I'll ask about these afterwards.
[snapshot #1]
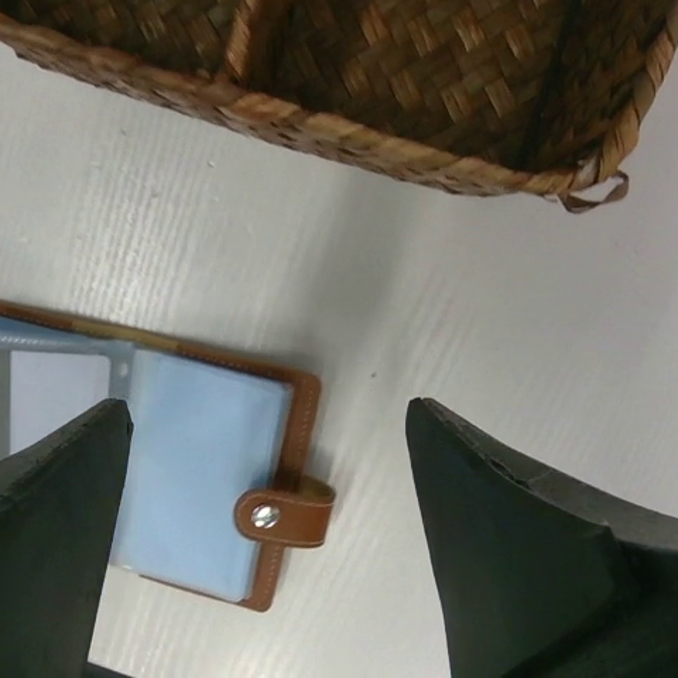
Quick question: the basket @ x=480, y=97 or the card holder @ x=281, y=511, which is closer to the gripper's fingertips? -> The card holder.
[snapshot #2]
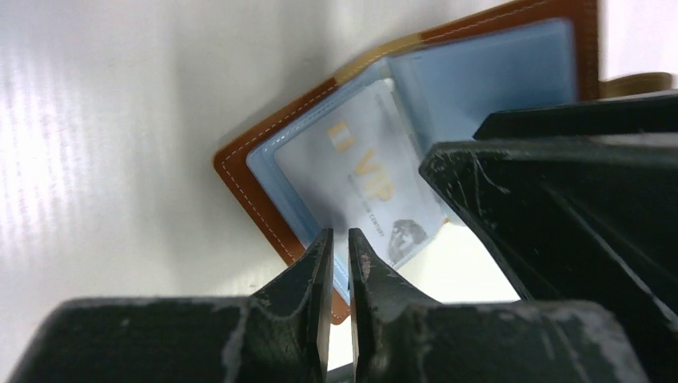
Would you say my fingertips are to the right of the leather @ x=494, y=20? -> No.
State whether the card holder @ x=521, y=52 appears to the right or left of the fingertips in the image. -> Right.
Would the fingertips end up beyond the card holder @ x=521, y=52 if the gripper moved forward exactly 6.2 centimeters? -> Yes.
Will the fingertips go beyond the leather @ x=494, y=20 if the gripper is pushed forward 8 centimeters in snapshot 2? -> Yes.
